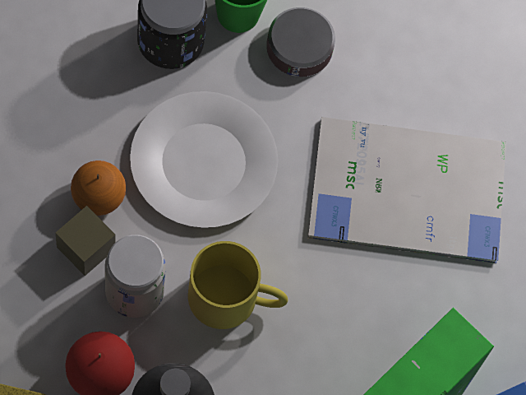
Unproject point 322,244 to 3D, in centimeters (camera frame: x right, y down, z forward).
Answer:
(7.3, 5.8, 216.0)

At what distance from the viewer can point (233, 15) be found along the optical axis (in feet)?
7.22

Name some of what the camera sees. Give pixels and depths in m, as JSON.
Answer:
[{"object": "can", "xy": [300, 42], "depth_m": 2.222}, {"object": "cube", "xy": [85, 240], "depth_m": 2.085}]

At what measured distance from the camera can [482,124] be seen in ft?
7.34

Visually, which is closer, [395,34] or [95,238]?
[95,238]

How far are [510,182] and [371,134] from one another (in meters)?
0.18

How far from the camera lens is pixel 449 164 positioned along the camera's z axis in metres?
2.20

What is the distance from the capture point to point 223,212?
2.15 m

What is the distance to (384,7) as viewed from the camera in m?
2.29

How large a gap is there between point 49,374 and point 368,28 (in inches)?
23.96

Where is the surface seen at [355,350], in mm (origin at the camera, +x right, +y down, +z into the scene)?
(110, 182, 2113)

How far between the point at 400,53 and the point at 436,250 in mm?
273

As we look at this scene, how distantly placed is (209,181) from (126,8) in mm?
261

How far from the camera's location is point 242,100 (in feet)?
7.30

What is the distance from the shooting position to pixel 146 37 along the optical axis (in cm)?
217.4

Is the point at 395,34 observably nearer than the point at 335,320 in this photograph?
No

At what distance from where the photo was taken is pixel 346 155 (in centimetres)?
219.5
